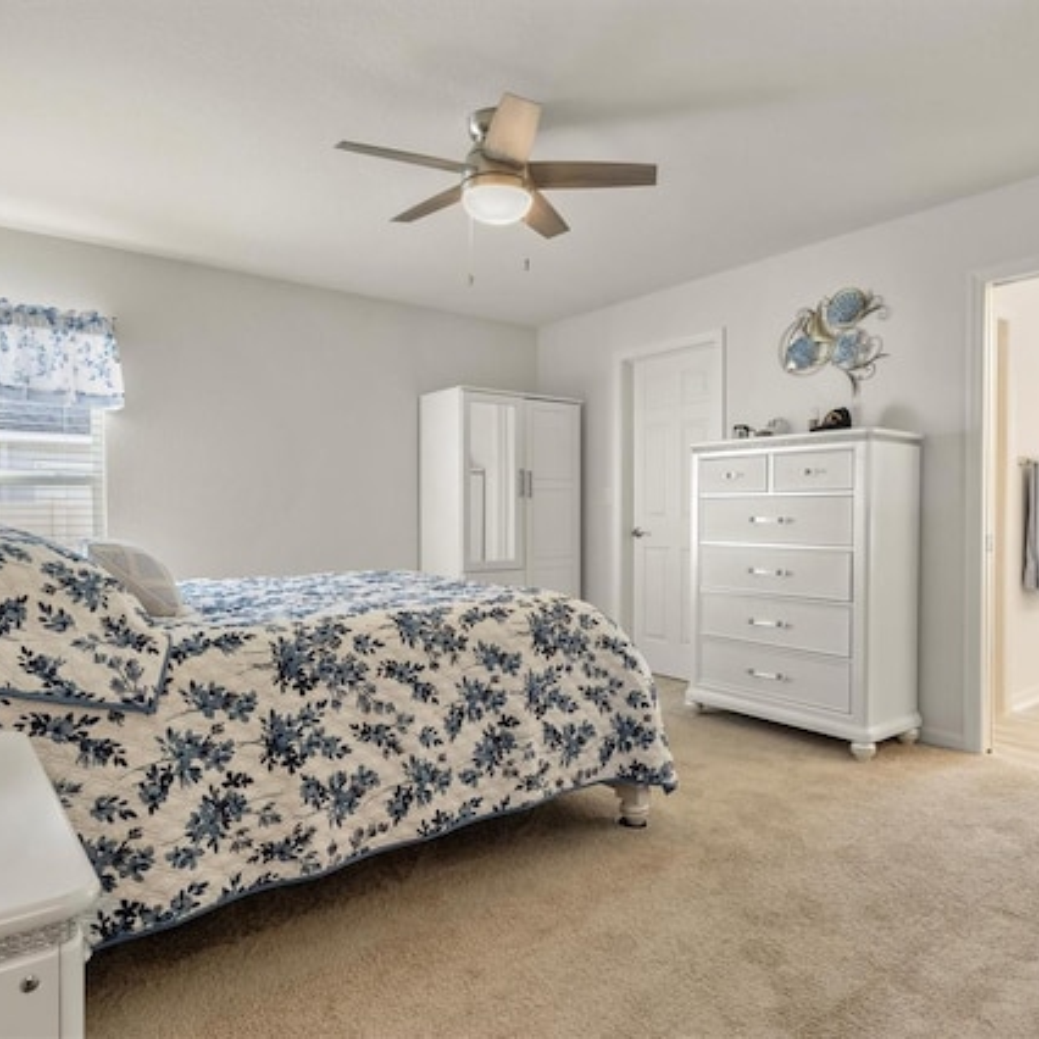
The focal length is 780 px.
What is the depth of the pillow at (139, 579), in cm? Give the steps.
Endpoints: (97, 540), (179, 615)
Actual span ≈ 32.4 cm
Apparent span = √((179 - 97)² + (615 - 540)²) = 111 px
Distance from the camera = focal length × actual span / apparent span = 780 × 32.4 / 111 = 227.7 cm
